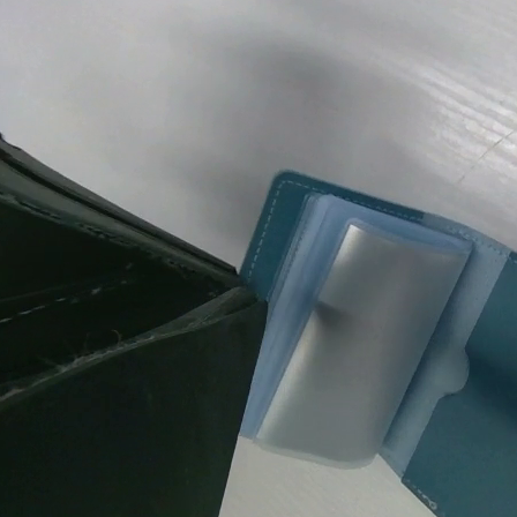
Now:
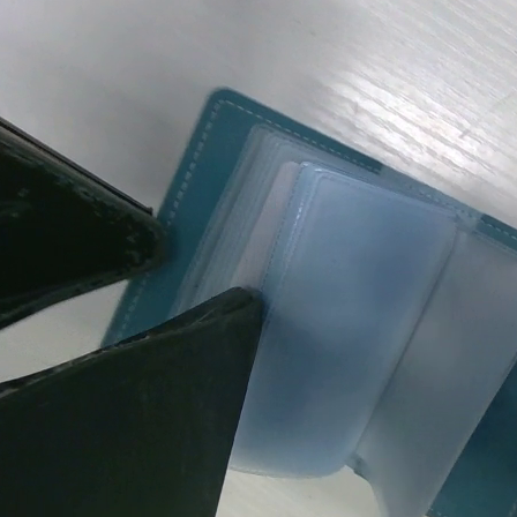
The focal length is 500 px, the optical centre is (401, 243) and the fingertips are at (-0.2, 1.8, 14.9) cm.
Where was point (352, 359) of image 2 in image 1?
[373, 360]
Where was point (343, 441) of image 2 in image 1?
[369, 434]
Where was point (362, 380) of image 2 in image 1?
[383, 380]
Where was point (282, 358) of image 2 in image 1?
[310, 364]
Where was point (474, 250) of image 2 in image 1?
[483, 274]
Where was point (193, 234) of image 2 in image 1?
[266, 287]
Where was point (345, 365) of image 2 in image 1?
[366, 365]
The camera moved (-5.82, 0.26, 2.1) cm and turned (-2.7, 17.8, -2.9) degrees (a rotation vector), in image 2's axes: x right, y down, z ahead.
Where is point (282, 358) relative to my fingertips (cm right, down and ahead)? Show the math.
In image 1: (310, 364)
Lens distortion: small
Without the rotation = (310, 364) rotated by (2.7, -17.8, 2.9) degrees = (130, 342)
Disparity in x = 130 - 282 = -152 px
Pixels from centre = 130 - 401 = -271 px
Depth = (focal length * move right - pixels from centre * move ahead) / disparity = (500 * (-5.82) - (-271) * 2.1) / (-152) = (-2910 - (-569.1)) / (-152) = -2340.9 / (-152) = 15.4 cm
Right of the camera = (x - centre x) * depth / focal length = (282 - 401) * 15.4 / 500 = -3.7 cm
Down from the camera = (y - centre y) * depth / focal length = (358 - 243) * 15.4 / 500 = 3.5 cm
Offset = (right, down, depth) - fingertips = (-3.7, 3.5, 15.4) - (-0.2, 1.8, 14.9) = (-3.5, 1.7, 0.5) cm
Between the fingers? maybe
